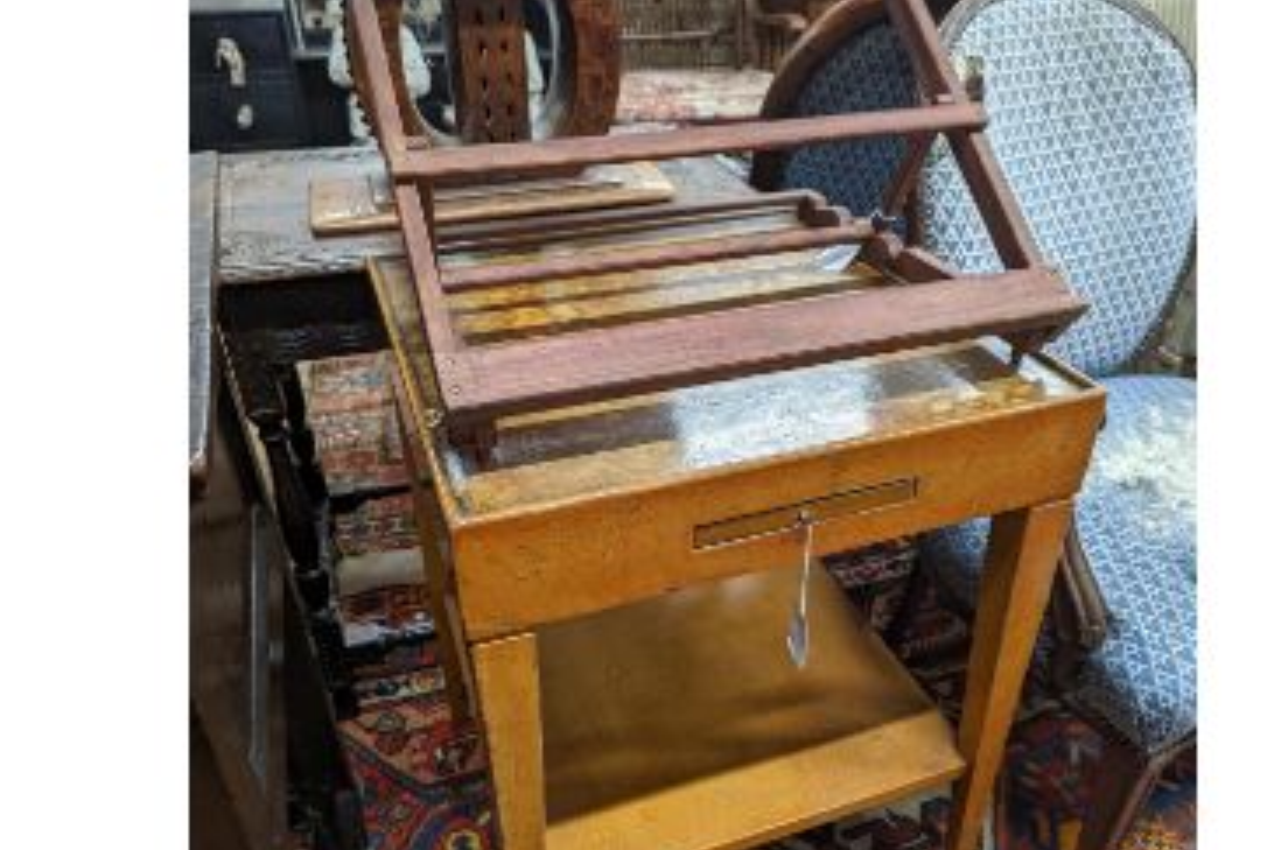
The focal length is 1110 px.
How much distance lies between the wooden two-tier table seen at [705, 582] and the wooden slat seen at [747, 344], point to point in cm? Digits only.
18.9
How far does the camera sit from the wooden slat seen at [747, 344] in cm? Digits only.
70.3
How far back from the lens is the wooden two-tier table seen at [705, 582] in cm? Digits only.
80.3
